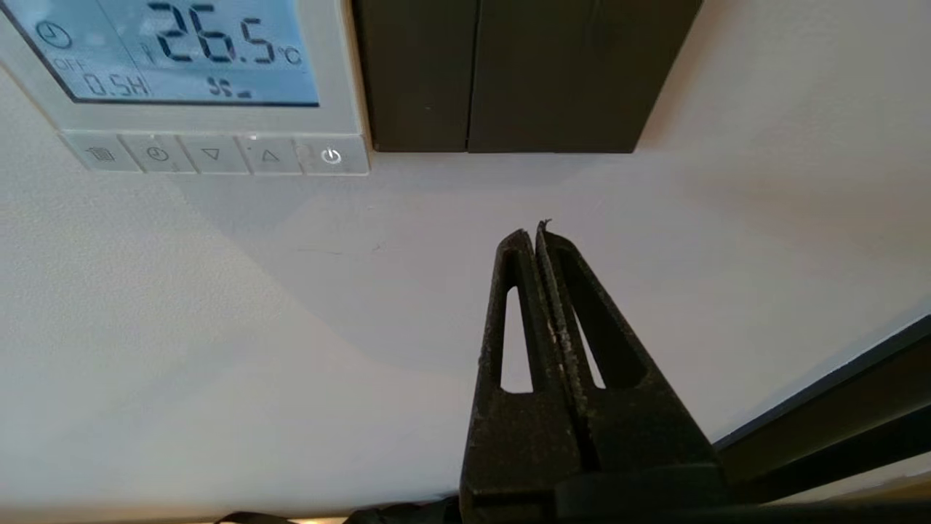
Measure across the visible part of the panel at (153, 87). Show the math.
Real size ~ 8.4 cm
Edge pixels: (22, 87), (356, 87)
Size in the image = 356 - 22 = 334 px
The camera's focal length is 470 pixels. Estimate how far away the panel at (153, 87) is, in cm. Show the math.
Distance = focal length * real size / size in the image = 470 * 8.4 / 334 = 11.8 cm
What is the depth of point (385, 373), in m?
0.295
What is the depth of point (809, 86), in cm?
14.5
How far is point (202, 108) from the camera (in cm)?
12.4
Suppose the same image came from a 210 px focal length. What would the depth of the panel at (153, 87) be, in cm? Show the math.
Distance = focal length * real size / size in the image = 210 * 8.4 / 334 = 5.3 cm
